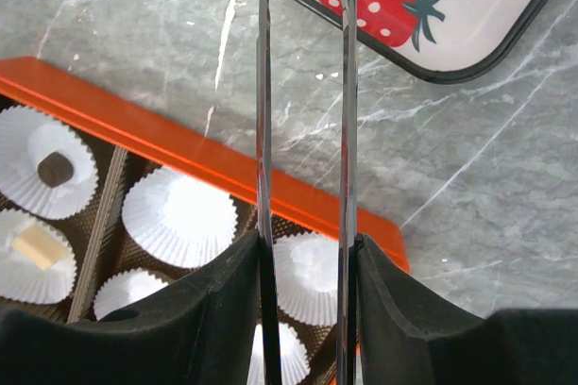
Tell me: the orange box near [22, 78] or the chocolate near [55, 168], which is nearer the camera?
Of the orange box near [22, 78] and the chocolate near [55, 168], the camera is closer to the orange box.
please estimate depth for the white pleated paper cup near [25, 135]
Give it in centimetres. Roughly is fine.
The distance from the camera to the white pleated paper cup near [25, 135] is 30 centimeters.
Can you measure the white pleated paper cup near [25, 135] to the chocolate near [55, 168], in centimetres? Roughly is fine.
The real-world distance between the white pleated paper cup near [25, 135] and the chocolate near [55, 168] is approximately 3 centimeters.
